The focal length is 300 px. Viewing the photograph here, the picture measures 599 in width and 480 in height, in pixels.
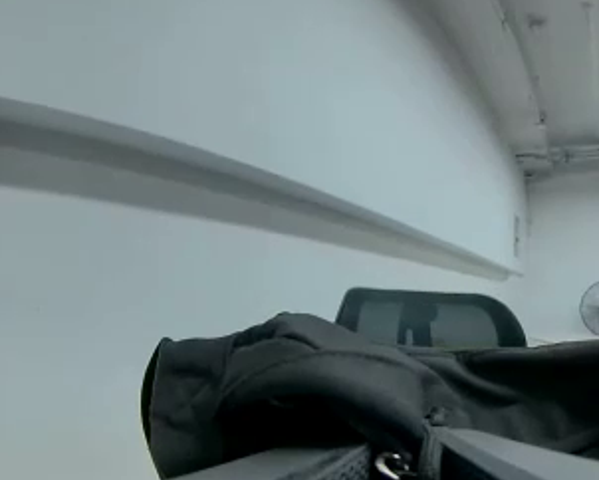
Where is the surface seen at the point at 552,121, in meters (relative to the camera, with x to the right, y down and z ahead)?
(2.670, -1.467, 2.491)

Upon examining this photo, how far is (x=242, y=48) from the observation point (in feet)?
2.969

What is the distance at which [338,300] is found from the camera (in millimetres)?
1300

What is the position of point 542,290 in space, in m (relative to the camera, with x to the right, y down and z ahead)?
(3.198, 0.609, 3.071)

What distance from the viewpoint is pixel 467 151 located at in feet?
6.522

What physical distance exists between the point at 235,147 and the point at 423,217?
107.7 centimetres

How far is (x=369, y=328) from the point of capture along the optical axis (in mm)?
444

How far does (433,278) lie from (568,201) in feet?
9.875

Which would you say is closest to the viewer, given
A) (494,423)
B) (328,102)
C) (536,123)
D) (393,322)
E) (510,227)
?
(494,423)

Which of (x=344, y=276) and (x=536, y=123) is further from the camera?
(x=536, y=123)

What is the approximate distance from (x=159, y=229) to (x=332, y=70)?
2.789ft

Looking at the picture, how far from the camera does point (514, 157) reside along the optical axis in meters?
3.029

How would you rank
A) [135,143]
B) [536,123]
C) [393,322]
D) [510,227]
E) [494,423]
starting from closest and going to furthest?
1. [494,423]
2. [393,322]
3. [135,143]
4. [536,123]
5. [510,227]

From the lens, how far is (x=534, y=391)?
0.109 m

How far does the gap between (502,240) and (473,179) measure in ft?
3.379

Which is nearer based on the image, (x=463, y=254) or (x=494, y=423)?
(x=494, y=423)

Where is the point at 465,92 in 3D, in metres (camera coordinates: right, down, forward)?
(1.211, -1.222, 2.027)

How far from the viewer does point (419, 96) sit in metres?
1.559

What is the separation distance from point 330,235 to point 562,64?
263.2 cm

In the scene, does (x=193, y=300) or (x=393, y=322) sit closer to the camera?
(x=393, y=322)

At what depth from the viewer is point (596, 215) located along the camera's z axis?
2.660 m

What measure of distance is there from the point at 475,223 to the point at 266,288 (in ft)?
5.862

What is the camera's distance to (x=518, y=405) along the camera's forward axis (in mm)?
109
